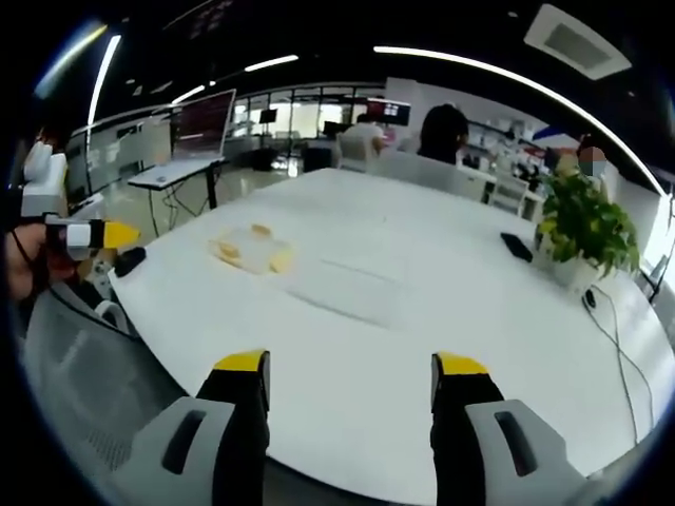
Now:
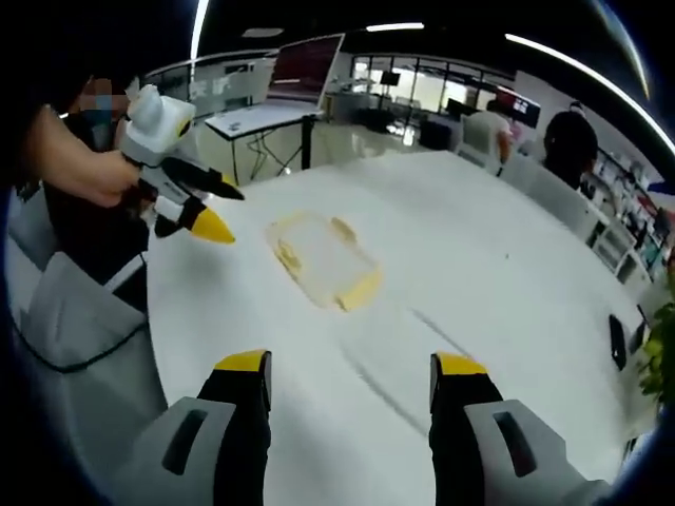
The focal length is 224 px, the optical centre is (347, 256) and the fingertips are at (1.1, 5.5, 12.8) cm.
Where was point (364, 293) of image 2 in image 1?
[287, 260]
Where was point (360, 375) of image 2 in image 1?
[301, 300]
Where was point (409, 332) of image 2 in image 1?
[328, 272]
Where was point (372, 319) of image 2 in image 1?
[298, 272]
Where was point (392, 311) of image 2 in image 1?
[311, 265]
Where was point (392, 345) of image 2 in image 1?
[318, 281]
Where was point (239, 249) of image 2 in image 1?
[188, 262]
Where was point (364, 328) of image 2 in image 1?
[295, 277]
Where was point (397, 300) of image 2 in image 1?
[312, 258]
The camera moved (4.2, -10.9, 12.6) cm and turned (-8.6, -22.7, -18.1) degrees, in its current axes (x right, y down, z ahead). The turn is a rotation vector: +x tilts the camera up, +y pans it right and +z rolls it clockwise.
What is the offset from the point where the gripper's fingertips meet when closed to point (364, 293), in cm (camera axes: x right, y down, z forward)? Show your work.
In image 1: (287, 260)
Lens distortion: small
Corrected for the turn = (287, 260) rotated by (8.6, 22.7, 18.1) degrees = (383, 222)
Shift in y = 222 - 293 = -71 px
Pixels from centre = 222 - 256 = -34 px
Depth = (focal length · move down - pixels from centre · move ahead) / shift = (224 · (-10.9) - (-34) · 12.6) / (-71) = (-2441.6 - (-428.4)) / (-71) = -2013.2 / (-71) = 28.4 cm
Right of the camera = (x - centre x) · depth / focal length = (364 - 347) · 28.4 / 224 = 2.2 cm
Down from the camera = (y - centre y) · depth / focal length = (293 - 256) · 28.4 / 224 = 4.7 cm
From the fingertips = (right, down, depth) - fingertips = (2.2, 4.7, 28.4) - (1.1, 5.5, 12.8) = (1.1, -0.8, 15.6) cm
Is that point where the fingertips would close? no
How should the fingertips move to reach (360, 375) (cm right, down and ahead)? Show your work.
In image 1: (301, 300)
Lens distortion: too large to triangulate
Depth by eye ≈ 20.5 cm
Right of the camera ≈ 1.3 cm
Down from the camera ≈ 12.2 cm
From the fingertips = (right, down, depth) - fingertips = (1.3, 12.2, 20.5) - (1.1, 5.5, 12.8) = (0.2, 6.7, 7.7) cm
Is that point where the fingertips would close? no
